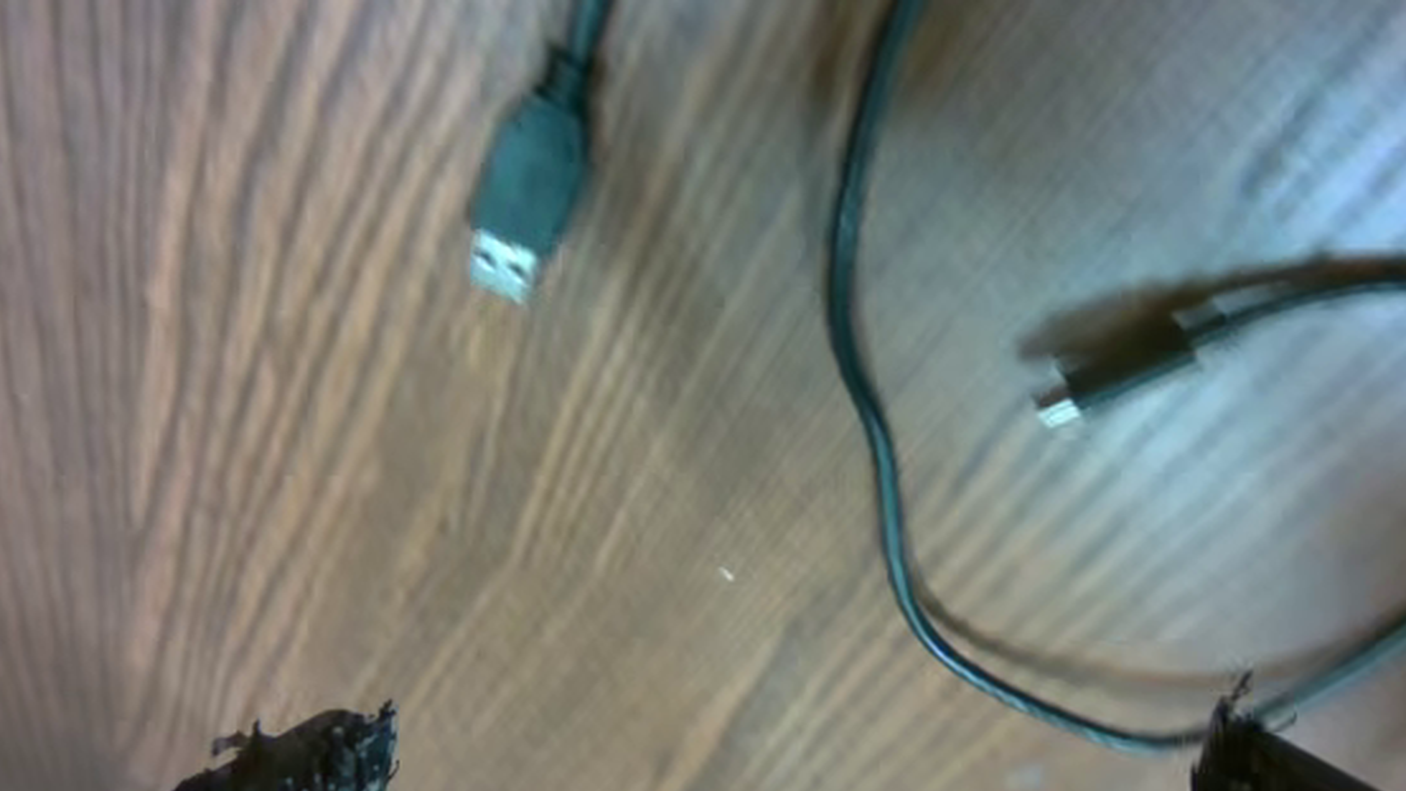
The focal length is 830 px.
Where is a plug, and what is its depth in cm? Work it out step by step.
Position in the image: (537, 169)
Edges: (488, 155), (580, 192)
Size in the image = sqrt((580 - 488)^2 + (192 - 155)^2) = 99 px
True size ≈ 1.7 cm
Distance = focal length * true size / size in the image = 830 * 1.7 / 99 = 14.3 cm
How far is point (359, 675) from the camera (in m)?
0.255
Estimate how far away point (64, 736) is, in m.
0.300
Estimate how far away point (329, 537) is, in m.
0.217
